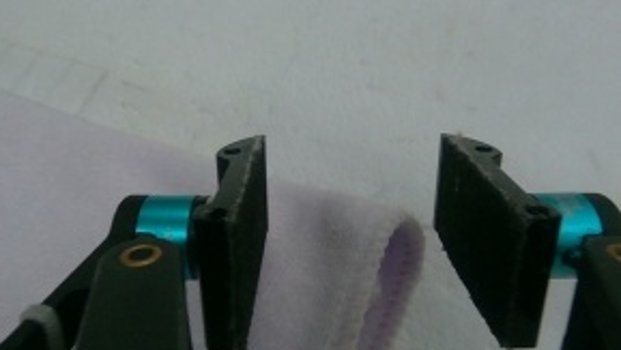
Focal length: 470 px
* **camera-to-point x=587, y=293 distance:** 6.6 centimeters
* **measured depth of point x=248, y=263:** 8.1 centimeters
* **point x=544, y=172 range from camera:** 14.6 centimeters
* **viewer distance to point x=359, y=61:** 17.6 centimeters
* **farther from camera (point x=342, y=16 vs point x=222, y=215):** Point x=342, y=16
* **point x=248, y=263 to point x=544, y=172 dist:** 10.7 centimeters
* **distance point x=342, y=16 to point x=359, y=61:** 2.4 centimeters
